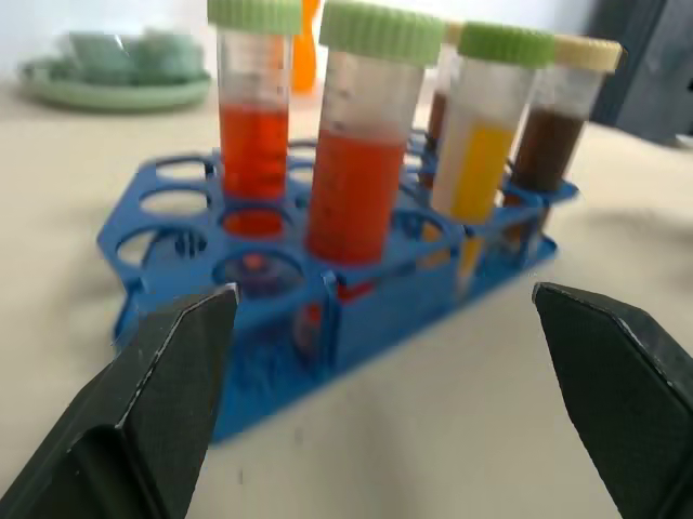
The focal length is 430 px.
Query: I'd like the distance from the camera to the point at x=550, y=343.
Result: 9.5 cm
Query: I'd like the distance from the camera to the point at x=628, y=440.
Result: 6.9 cm
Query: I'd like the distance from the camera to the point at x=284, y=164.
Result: 20.9 cm
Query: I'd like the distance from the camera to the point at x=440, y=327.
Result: 19.0 cm
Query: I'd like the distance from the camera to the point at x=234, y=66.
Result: 17.7 cm
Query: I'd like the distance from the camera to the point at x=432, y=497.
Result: 12.1 cm
